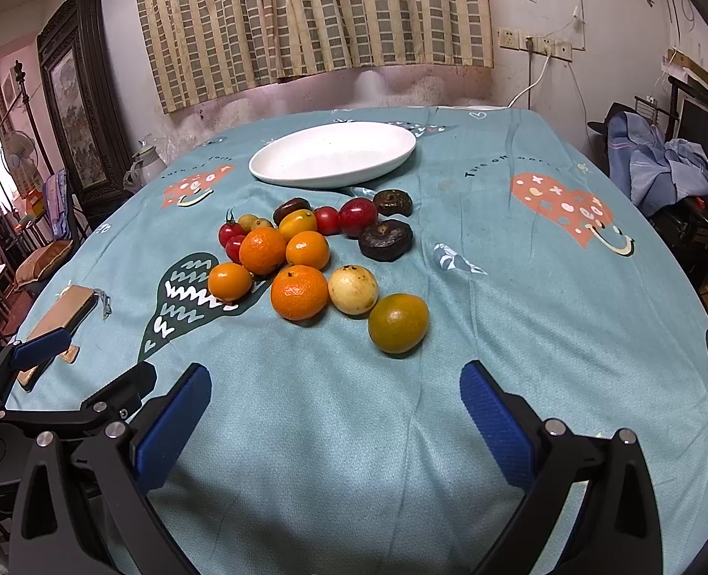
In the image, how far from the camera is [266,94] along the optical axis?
1079 millimetres

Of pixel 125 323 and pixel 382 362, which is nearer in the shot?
pixel 382 362

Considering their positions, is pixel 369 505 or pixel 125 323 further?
pixel 125 323

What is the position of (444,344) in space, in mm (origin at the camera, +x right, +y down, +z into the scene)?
(61, 38, 193)

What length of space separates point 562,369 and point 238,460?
0.203m

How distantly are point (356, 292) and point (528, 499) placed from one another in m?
0.173

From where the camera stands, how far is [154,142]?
1016mm

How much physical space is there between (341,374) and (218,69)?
1.403 metres

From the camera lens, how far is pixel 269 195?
0.356 meters

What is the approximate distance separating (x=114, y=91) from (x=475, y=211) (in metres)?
1.887

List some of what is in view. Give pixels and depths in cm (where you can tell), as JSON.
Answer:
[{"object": "white plate", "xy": [380, 163]}, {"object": "fruits", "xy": [299, 292], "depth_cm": 20.9}]

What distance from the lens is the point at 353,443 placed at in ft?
0.479

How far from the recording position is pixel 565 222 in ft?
0.825

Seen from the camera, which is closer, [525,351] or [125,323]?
[525,351]

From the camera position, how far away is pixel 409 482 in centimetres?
12.7

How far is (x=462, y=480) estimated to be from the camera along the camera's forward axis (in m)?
0.121

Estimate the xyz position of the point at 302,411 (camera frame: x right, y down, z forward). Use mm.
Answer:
(-29, 73, 162)

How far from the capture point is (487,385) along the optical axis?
9.0 cm
